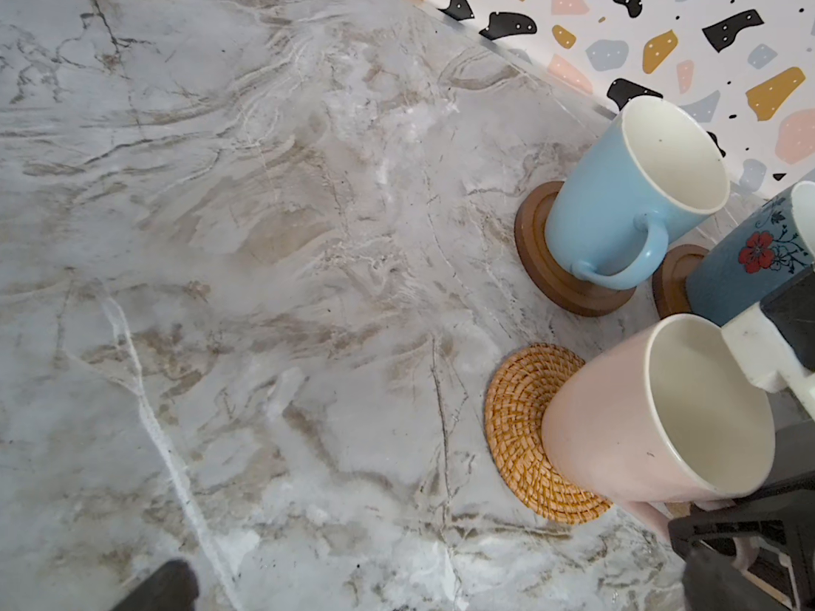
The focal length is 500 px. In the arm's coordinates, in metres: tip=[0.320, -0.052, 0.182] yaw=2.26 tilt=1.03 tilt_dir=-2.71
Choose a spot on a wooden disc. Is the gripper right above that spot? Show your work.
Wooden disc: at (536, 239)
Where the gripper would land: (295, 589)
Error right in the image: about 0.145 m
Error up in the image: about 0.215 m
Image right, in the arm's axes = (cos(yaw), sin(yaw)) = (cos(2.26), sin(2.26)) = (-0.636, 0.772)
Image up, in the arm's axes = (-sin(yaw), cos(yaw)) = (-0.772, -0.636)
Move = error right * image right + error up * image up = 0.145 * (-0.636, 0.772) + 0.215 * (-0.772, -0.636) = (-0.258, -0.025) m
Target = tip + move = (0.320, -0.052) + (-0.258, -0.025) = (0.062, -0.077) m
Distance to move = sqrt((-0.258)^2 + (-0.025)^2) = 0.259 m
Lined up (within 0.02 m)? 0.259 >= 0.02, so no
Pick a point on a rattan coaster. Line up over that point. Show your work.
Rattan coaster: at (511, 429)
Where the gripper would land: (295, 589)
Error right in the image: about 0.118 m
Error up in the image: about 0.080 m
Image right, in the arm's axes = (cos(yaw), sin(yaw)) = (cos(2.26), sin(2.26)) = (-0.636, 0.772)
Image up, in the arm's axes = (-sin(yaw), cos(yaw)) = (-0.772, -0.636)
Move = error right * image right + error up * image up = 0.118 * (-0.636, 0.772) + 0.080 * (-0.772, -0.636) = (-0.137, 0.040) m
Target = tip + move = (0.320, -0.052) + (-0.137, 0.040) = (0.183, -0.012) m
Distance to move = sqrt((-0.137)^2 + 0.040^2) = 0.143 m
Lined up already (within 0.02 m)? 0.143 >= 0.02, so no
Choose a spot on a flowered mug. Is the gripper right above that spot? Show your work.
Flowered mug: at (742, 268)
Where the gripper would land: (295, 589)
Error right in the image: about 0.277 m
Error up in the image: about 0.189 m
Image right, in the arm's axes = (cos(yaw), sin(yaw)) = (cos(2.26), sin(2.26)) = (-0.636, 0.772)
Image up, in the arm's axes = (-sin(yaw), cos(yaw)) = (-0.772, -0.636)
Move = error right * image right + error up * image up = 0.277 * (-0.636, 0.772) + 0.189 * (-0.772, -0.636) = (-0.322, 0.094) m
Target = tip + move = (0.320, -0.052) + (-0.322, 0.094) = (-0.002, 0.042) m
Distance to move = sqrt((-0.322)^2 + 0.094^2) = 0.335 m
Lined up (within 0.02 m)? 0.335 >= 0.02, so no
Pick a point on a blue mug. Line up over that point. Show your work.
Blue mug: at (604, 199)
Where the gripper would land: (295, 589)
Error right in the image: about 0.147 m
Error up in the image: about 0.197 m
Image right, in the arm's axes = (cos(yaw), sin(yaw)) = (cos(2.26), sin(2.26)) = (-0.636, 0.772)
Image up, in the arm's axes = (-sin(yaw), cos(yaw)) = (-0.772, -0.636)
Move = error right * image right + error up * image up = 0.147 * (-0.636, 0.772) + 0.197 * (-0.772, -0.636) = (-0.246, -0.012) m
Target = tip + move = (0.320, -0.052) + (-0.246, -0.012) = (0.074, -0.064) m
Distance to move = sqrt((-0.246)^2 + (-0.012)^2) = 0.246 m
Lined up already (within 0.02 m)? 0.246 >= 0.02, so no
